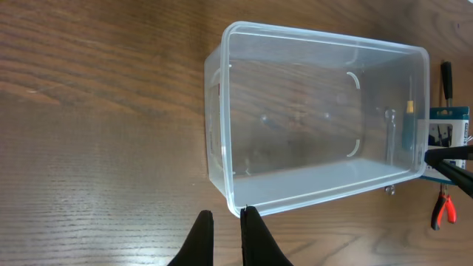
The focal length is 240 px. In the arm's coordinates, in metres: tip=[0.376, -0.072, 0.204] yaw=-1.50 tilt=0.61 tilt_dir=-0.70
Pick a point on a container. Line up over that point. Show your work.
Container: pixel (318, 94)
Spot straight below the gripper: (159, 155)
Error right in the picture ≈ 0.243 m
Error up in the picture ≈ 0.088 m
Picture right, in the arm's axes = (cos(yaw), sin(yaw)) = (cos(-1.50), sin(-1.50)) = (0.071, -0.997)
Picture up, in the arm's axes = (-sin(yaw), cos(yaw)) = (0.997, 0.071)
Move = error right · picture right + error up · picture up = 0.243 · (0.071, -0.997) + 0.088 · (0.997, 0.071) = (0.105, -0.236) m
Goal = tip + move = (0.376, -0.072) + (0.105, -0.236) = (0.481, -0.308) m
Length of the move = √(0.105² + (-0.236)²) = 0.258 m
Lined up to begin with (within 0.02 m)? 0.258 ≥ 0.02, so no
